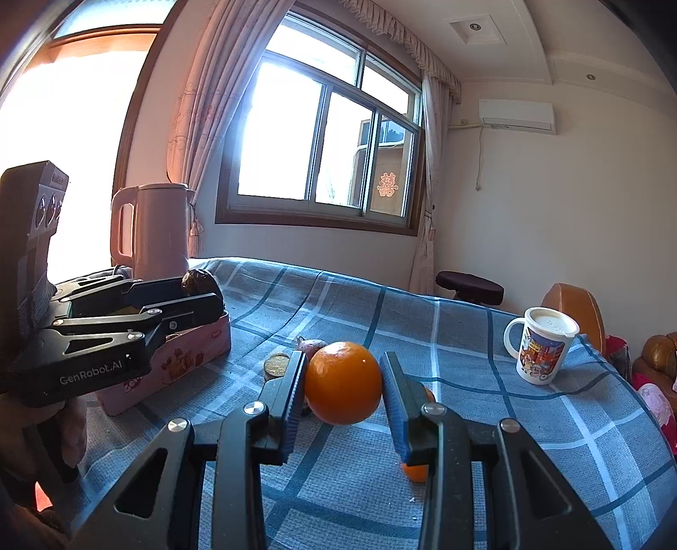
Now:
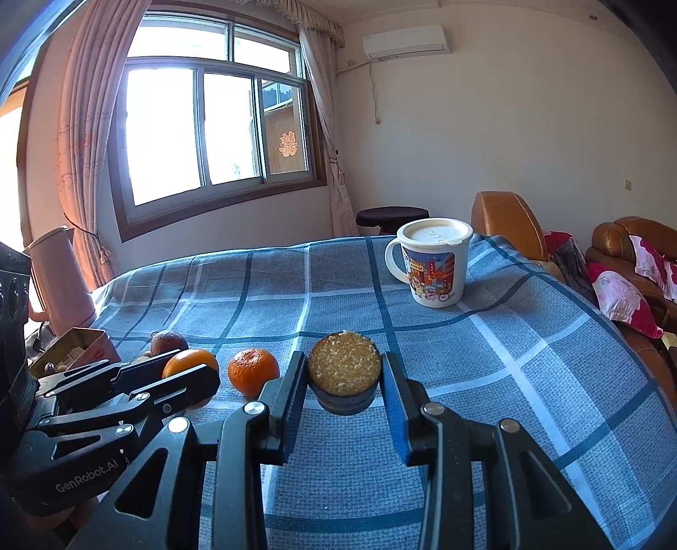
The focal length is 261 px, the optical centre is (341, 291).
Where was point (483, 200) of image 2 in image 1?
[561, 292]
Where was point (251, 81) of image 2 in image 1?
[372, 113]
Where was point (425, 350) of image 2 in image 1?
[530, 416]
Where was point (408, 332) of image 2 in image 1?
[517, 398]
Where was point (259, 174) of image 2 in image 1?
[359, 206]
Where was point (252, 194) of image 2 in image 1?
[349, 223]
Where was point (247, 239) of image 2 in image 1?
[332, 265]
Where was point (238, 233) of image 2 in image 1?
[325, 256]
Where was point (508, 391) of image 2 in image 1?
[584, 455]
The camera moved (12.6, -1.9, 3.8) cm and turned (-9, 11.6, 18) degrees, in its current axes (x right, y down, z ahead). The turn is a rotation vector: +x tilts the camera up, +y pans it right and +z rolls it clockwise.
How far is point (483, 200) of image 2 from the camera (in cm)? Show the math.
Same point in image 1: (561, 292)
Lens distortion: too large to triangulate
Estimated depth ≈ 111.6 cm
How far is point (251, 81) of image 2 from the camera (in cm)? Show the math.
Same point in image 1: (372, 113)
Lens distortion: too large to triangulate
Estimated depth ≈ 140.8 cm
